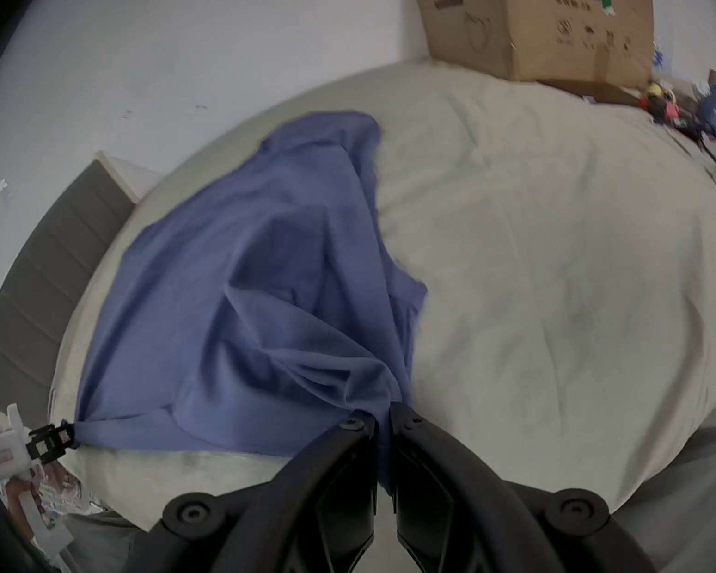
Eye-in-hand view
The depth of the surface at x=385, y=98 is 43.6 cm.
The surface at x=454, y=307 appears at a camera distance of 15.2 cm.
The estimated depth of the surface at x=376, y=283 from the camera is 16.6 cm.
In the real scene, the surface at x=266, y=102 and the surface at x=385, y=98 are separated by 70.2 cm, point to point.
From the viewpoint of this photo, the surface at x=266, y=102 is 85.8 cm away.
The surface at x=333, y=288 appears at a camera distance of 18.0 cm.
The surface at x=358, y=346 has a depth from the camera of 13.9 cm.
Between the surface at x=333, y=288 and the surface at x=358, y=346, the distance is 5.4 cm.
